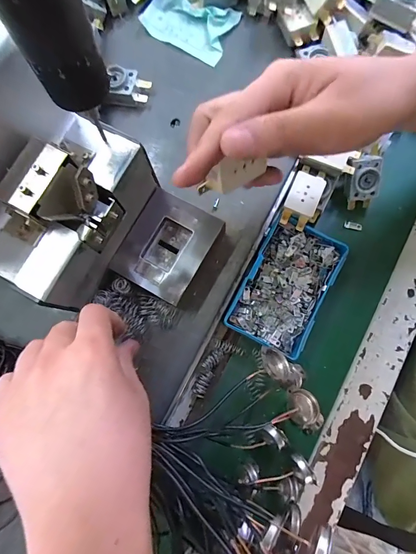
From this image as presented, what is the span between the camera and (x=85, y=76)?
165mm

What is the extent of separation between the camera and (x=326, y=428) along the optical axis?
295 mm

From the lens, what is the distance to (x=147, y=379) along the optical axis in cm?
28.0

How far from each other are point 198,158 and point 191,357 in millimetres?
170

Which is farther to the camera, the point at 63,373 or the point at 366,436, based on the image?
the point at 366,436

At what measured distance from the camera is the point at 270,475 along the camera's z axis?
27.5 cm

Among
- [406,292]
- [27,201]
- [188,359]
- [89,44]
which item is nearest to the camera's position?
[89,44]

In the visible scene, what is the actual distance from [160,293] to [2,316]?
157mm

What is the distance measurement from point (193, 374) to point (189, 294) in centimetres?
7.6

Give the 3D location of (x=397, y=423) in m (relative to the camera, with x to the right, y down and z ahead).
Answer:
(0.175, 0.135, 0.310)

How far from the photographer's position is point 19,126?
8.52 inches

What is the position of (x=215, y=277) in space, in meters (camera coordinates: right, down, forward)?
(0.006, 0.000, 0.294)

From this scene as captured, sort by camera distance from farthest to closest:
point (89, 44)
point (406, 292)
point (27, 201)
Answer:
point (406, 292) → point (27, 201) → point (89, 44)

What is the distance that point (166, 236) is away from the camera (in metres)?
0.29

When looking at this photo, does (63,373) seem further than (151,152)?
No

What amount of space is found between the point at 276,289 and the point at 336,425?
0.13 metres

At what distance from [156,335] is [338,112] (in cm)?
20.7

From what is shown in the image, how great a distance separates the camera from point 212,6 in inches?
12.94

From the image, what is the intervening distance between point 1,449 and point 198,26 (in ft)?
1.27

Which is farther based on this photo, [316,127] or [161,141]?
[161,141]

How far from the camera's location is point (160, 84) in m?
0.33

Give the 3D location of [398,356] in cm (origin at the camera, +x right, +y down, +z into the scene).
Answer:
(17.3, 7.2, 30.4)

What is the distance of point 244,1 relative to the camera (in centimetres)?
33.5
